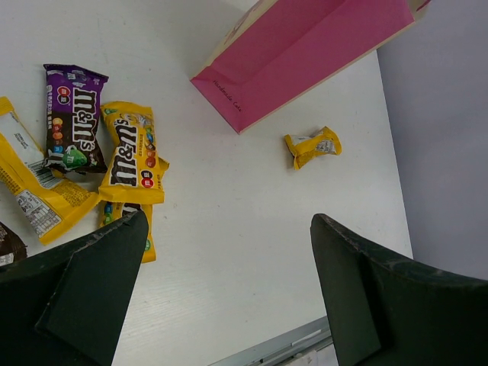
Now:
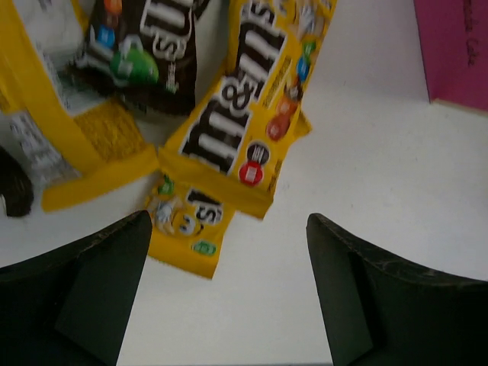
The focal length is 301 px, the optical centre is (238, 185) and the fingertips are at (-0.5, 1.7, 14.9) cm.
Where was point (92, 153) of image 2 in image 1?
[65, 202]
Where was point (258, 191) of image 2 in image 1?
[155, 189]
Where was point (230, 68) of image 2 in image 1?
[117, 143]
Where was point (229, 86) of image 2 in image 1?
[120, 149]
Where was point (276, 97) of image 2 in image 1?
[143, 150]
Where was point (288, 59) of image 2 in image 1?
[141, 135]
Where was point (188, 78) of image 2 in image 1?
[99, 158]
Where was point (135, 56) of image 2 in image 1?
[74, 152]
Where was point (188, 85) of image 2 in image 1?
[100, 161]
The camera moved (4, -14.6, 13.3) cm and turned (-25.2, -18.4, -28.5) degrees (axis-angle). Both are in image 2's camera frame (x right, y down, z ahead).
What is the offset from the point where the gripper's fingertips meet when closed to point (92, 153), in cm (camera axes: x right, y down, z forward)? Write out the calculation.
In image 1: (65, 202)
Lens distortion: small
Corrected for the turn = (65, 202) rotated by (25.2, 18.4, 28.5) degrees = (207, 9)
Parallax in y = 9 - 153 = -144 px
Pixels from centre = 9 - 185 = -176 px
Depth = (focal length * move down - pixels from centre * move ahead) / parallax = (301 * (-14.6) - (-176) * 13.3) / (-144) = (-4394.6 - (-2340.8)) / (-144) = -2053.8 / (-144) = 14.3 cm
Right of the camera = (x - centre x) * depth / focal length = (92 - 238) * 14.3 / 301 = -6.9 cm
Down from the camera = (y - centre y) * depth / focal length = (153 - 185) * 14.3 / 301 = -1.5 cm
Offset = (right, down, depth) - fingertips = (-6.9, -1.5, 14.3) - (-0.5, 1.7, 14.9) = (-6.4, -3.2, -0.6) cm
Would closing now pinch that exact spot? no
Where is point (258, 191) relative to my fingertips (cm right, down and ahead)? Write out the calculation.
In image 1: (155, 189)
Lens distortion: small
Corrected for the turn = (155, 189) rotated by (25.2, 18.4, 28.5) degrees = (291, 35)
Parallax in y = 35 - 191 = -156 px
Pixels from centre = 35 - 185 = -150 px
Depth = (focal length * move down - pixels from centre * move ahead) / parallax = (301 * (-14.6) - (-150) * 13.3) / (-156) = (-4394.6 - (-1995)) / (-156) = -2399.6 / (-156) = 15.4 cm
Right of the camera = (x - centre x) * depth / focal length = (258 - 238) * 15.4 / 301 = 1.0 cm
Down from the camera = (y - centre y) * depth / focal length = (191 - 185) * 15.4 / 301 = 0.3 cm
Offset = (right, down, depth) - fingertips = (1.0, 0.3, 15.4) - (-0.5, 1.7, 14.9) = (1.5, -1.4, 0.5) cm
Would closing now pinch that exact spot? maybe
